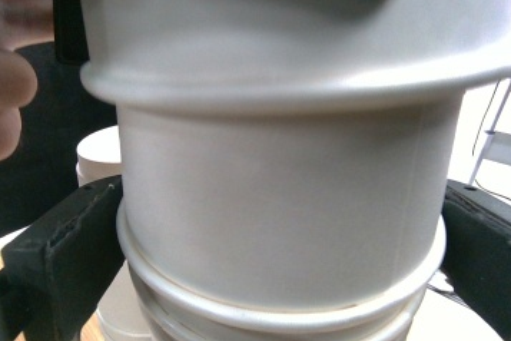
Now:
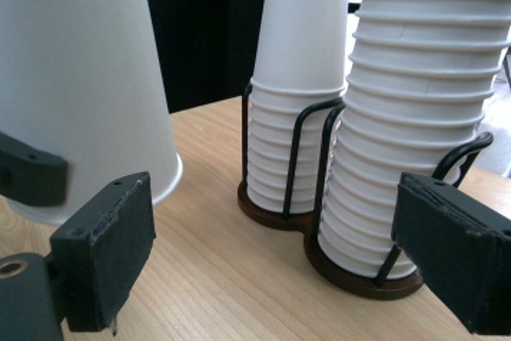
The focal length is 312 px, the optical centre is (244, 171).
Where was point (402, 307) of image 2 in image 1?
out of view
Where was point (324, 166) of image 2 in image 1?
out of view
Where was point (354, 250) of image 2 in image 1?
out of view
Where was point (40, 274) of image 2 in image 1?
on the gripper
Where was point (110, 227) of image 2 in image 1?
on the gripper
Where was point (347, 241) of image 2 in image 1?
out of view
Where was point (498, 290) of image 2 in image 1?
on the gripper
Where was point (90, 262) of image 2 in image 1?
on the gripper
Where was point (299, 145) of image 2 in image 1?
out of view
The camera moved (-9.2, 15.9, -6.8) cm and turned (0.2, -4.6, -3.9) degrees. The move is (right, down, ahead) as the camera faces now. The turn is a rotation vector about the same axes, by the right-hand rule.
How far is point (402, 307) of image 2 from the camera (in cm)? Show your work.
In image 1: out of view, so can't triangulate
Estimated depth ≈ 23.4 cm
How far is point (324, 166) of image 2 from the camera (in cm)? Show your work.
In image 1: out of view, so can't triangulate
Estimated depth ≈ 24.4 cm
